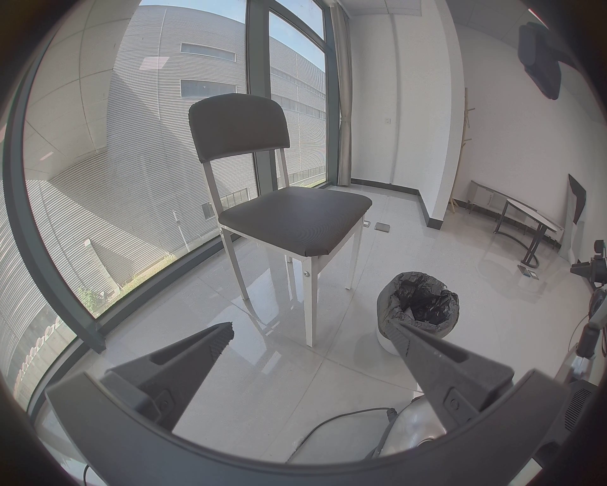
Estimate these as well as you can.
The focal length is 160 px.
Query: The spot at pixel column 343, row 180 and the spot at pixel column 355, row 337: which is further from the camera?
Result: the spot at pixel column 343, row 180
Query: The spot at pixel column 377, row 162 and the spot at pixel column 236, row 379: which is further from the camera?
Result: the spot at pixel column 377, row 162
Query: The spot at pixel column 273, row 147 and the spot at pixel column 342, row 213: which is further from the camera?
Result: the spot at pixel column 273, row 147
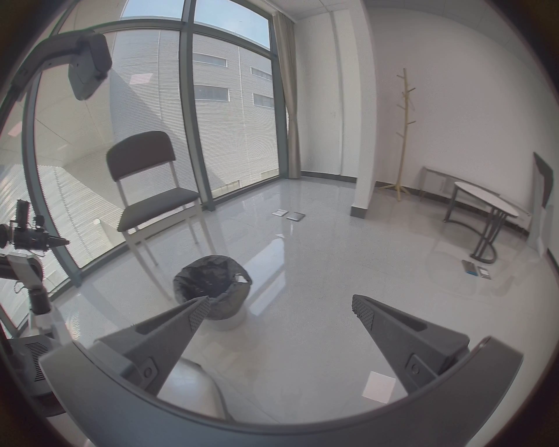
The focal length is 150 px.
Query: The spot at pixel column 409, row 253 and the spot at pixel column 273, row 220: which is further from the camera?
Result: the spot at pixel column 273, row 220
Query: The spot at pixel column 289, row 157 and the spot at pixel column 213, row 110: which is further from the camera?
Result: the spot at pixel column 289, row 157
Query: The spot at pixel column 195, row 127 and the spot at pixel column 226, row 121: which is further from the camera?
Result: the spot at pixel column 226, row 121
